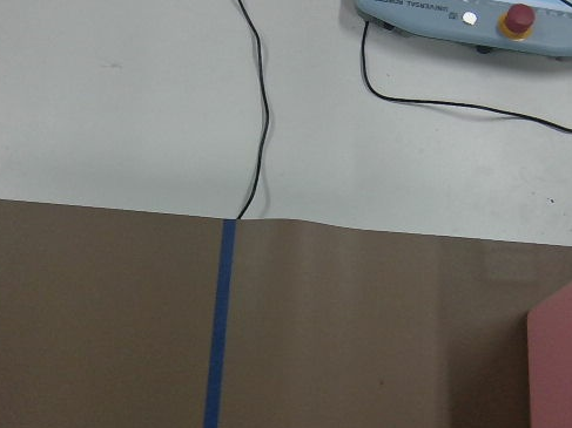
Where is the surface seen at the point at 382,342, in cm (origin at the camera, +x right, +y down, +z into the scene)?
(7.1, 9.5, 39.8)

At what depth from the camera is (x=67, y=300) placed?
0.404 meters

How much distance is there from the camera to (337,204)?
1.802 feet

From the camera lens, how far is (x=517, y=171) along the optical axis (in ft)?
1.863

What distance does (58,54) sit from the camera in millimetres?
602

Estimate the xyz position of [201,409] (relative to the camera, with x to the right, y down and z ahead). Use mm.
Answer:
(-59, 137, 381)

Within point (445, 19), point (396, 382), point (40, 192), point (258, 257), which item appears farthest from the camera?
point (445, 19)

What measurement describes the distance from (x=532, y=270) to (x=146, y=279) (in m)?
0.295

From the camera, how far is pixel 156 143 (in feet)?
1.863

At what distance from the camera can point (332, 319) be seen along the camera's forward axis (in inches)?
15.87

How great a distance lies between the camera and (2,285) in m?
0.407

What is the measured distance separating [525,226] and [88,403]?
431 mm

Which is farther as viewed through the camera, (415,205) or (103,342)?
(415,205)

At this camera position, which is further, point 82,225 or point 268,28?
point 268,28

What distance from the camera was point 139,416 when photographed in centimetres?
37.8

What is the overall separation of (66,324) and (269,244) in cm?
15.8

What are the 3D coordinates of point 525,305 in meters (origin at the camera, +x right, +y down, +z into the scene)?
(0.182, 0.069, 0.407)

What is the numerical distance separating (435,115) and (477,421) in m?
0.330

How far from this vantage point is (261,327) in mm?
401

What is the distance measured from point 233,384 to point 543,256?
0.842 feet

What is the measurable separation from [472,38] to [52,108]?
0.451 metres

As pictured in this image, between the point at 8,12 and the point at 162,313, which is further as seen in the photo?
the point at 8,12

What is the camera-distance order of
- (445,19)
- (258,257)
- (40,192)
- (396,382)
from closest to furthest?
(396,382) < (258,257) < (40,192) < (445,19)
